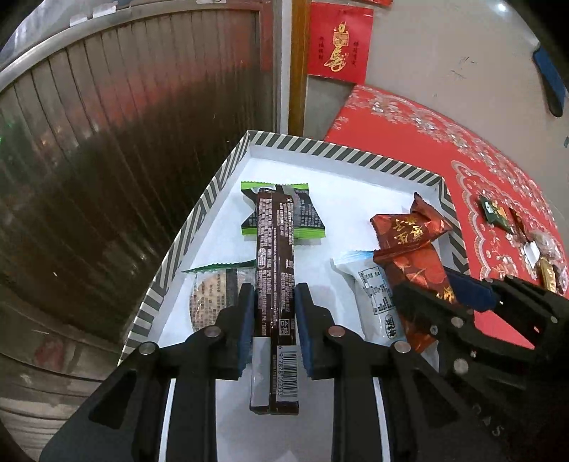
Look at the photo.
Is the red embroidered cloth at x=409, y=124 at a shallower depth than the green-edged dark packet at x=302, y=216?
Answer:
No.
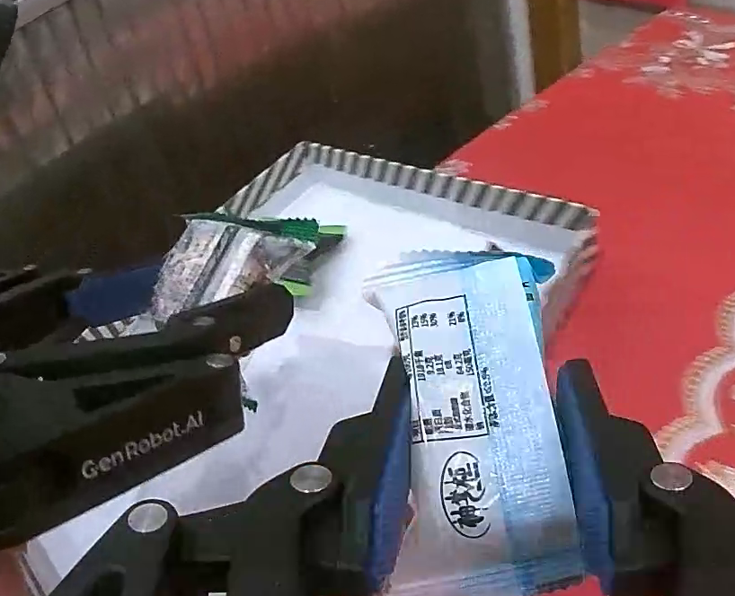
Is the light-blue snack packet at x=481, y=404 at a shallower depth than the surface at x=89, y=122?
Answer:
Yes.
